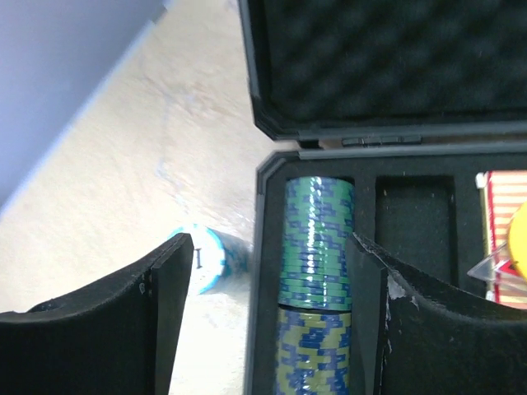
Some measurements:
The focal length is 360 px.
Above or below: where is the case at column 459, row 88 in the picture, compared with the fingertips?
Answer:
above
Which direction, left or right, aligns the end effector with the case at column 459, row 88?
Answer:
right
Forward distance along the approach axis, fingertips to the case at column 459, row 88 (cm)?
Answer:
8.8
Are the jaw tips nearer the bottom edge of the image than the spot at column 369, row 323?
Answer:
no
